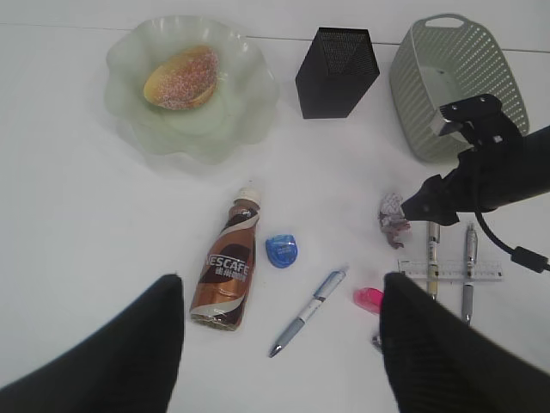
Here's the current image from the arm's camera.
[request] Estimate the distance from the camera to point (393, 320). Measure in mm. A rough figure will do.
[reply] 109
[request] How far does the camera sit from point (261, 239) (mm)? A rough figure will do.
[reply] 539
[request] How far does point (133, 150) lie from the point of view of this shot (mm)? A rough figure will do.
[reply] 542
